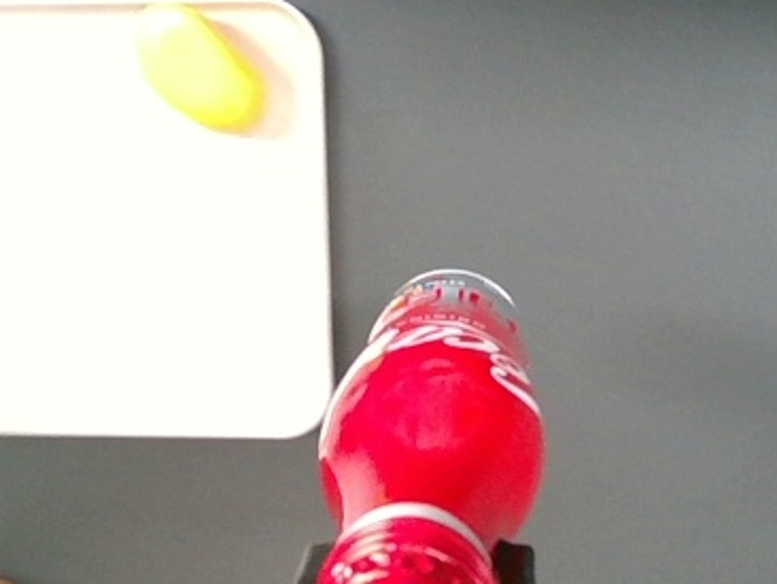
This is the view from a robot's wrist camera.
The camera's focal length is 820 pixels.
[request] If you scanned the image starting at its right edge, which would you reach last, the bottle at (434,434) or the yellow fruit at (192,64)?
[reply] the yellow fruit
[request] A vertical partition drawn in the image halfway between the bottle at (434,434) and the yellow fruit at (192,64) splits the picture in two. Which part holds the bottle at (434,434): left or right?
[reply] right
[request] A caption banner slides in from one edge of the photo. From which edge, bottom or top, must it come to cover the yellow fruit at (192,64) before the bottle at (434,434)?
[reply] top
